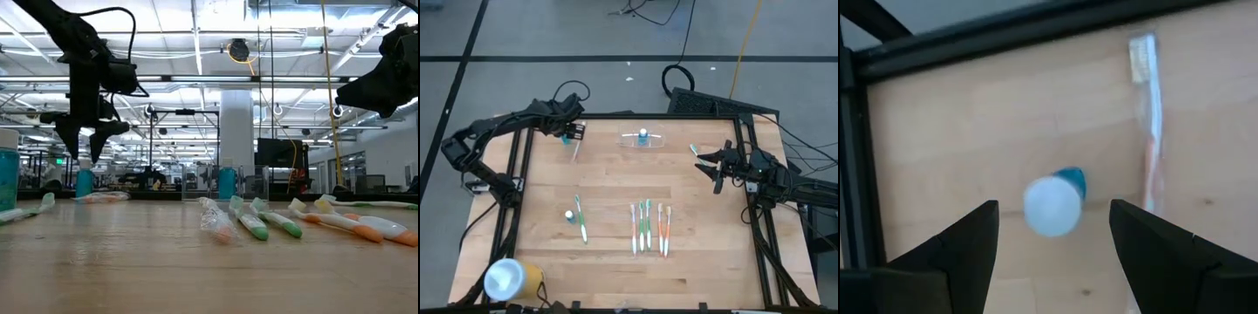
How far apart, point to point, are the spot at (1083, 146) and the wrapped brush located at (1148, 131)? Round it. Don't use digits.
four centimetres

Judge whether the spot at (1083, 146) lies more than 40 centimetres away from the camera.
no

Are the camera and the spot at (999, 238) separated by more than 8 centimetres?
yes

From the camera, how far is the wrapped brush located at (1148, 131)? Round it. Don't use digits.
eighteen centimetres

